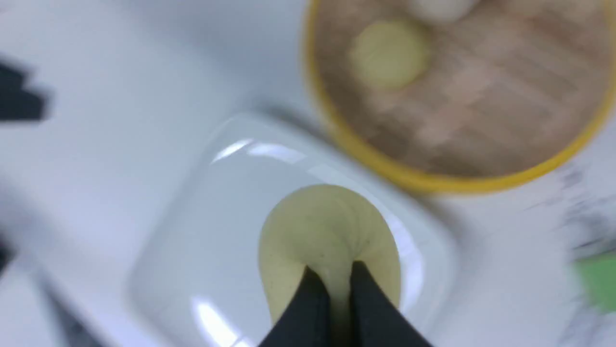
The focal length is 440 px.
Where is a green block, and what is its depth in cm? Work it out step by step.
Position in the image: (595, 268)
Edges: (596, 257), (596, 304)
Size in pixels = 304 - 257 = 47 px
Physical size ≈ 3.3 cm
Depth = focal length × physical size / size in pixels = 440 × 3.3 / 47 = 30.9 cm
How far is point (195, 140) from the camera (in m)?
0.428
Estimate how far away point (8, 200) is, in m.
0.487
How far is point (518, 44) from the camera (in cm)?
33.2
